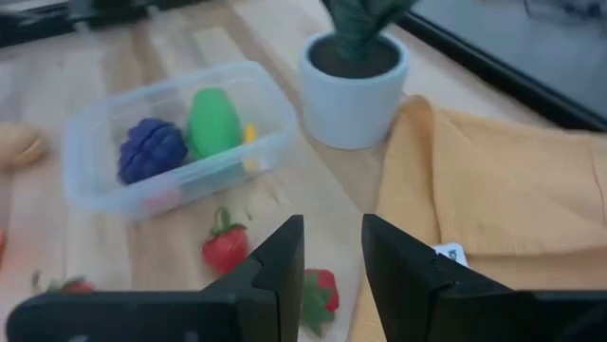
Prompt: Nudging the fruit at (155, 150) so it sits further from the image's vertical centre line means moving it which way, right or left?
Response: left

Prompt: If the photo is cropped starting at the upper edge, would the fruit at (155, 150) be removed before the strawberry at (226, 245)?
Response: yes

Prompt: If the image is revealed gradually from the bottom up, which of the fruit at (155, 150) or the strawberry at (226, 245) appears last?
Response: the fruit

